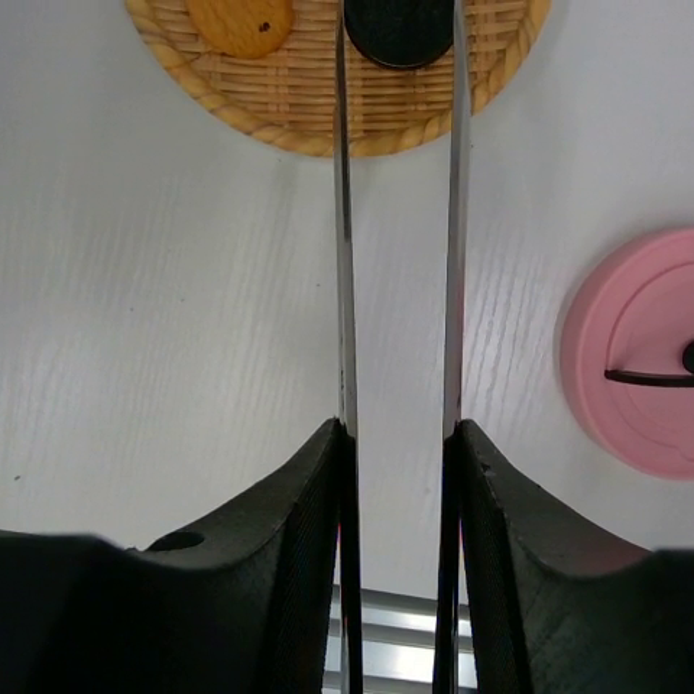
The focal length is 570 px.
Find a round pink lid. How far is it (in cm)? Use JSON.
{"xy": [691, 317], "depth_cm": 26.4}
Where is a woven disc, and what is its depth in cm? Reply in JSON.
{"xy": [273, 97], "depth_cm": 23.1}
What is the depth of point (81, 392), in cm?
25.9
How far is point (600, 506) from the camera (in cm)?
29.3
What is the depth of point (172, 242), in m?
0.252
